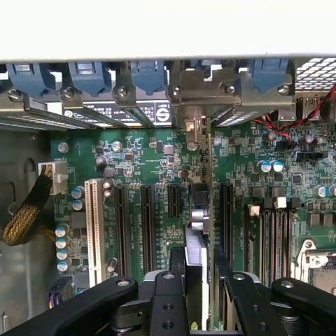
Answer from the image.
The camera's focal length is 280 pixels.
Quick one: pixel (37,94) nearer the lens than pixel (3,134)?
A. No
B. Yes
B.
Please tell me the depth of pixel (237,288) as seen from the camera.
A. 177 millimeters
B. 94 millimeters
B.
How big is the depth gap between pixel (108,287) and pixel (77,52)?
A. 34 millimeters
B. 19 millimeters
A.
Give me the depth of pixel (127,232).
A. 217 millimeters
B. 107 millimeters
A.
